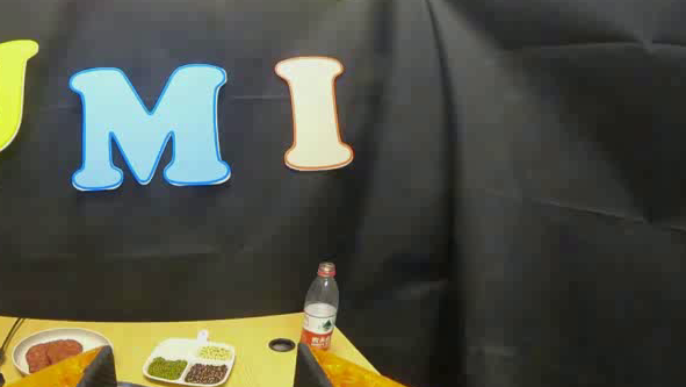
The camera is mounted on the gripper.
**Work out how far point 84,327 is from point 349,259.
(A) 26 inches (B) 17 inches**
A

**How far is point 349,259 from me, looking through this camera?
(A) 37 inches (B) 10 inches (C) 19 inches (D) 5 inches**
A

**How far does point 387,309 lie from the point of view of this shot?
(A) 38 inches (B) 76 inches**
A

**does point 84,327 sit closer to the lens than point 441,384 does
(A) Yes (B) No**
A

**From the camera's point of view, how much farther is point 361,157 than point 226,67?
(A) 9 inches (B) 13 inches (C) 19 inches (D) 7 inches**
D

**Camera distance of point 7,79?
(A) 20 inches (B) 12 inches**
A

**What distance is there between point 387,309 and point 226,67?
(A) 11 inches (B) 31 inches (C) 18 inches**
B

